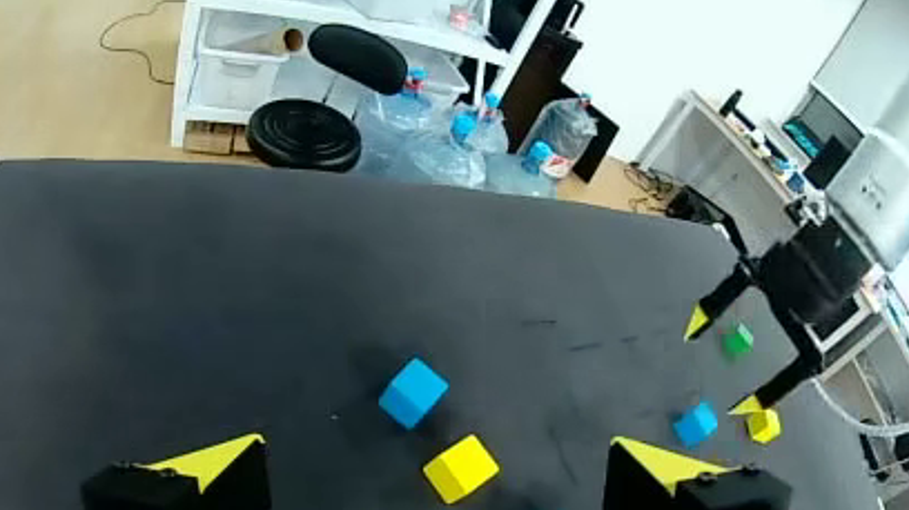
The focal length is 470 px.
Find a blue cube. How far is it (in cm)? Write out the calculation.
Position in the image: (413, 390)
Endpoints: (391, 418), (434, 369)
Span in pixels = √((434 - 391)² + (418 - 369)²) = 65 px
Actual span ≈ 4.2 cm
Depth = focal length · actual span / span in pixels = 470 · 4.2 / 65 = 30.4 cm
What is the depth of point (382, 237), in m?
0.42
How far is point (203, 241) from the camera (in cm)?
33.0
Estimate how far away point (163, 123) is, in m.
1.47
